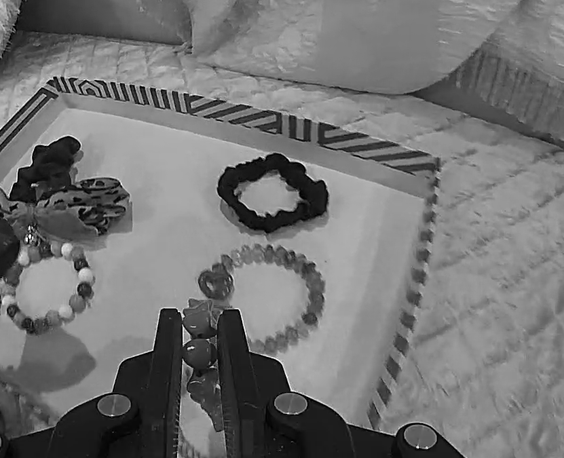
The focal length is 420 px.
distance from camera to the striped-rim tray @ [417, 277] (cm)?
Approximately 21.2 cm
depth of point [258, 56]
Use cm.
Approximately 35.1 cm
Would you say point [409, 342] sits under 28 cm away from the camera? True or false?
True
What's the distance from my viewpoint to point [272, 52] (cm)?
Approximately 34.3 cm
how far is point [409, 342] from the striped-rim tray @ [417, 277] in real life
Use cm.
Approximately 4.1 cm
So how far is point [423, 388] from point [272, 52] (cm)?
Approximately 28.6 cm
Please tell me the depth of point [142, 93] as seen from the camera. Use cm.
Approximately 30.2 cm
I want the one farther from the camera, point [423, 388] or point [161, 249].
Point [161, 249]
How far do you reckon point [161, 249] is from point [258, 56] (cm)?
Approximately 20.0 cm
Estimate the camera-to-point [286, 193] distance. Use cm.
Approximately 27.9 cm
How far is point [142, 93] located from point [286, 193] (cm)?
Approximately 13.9 cm
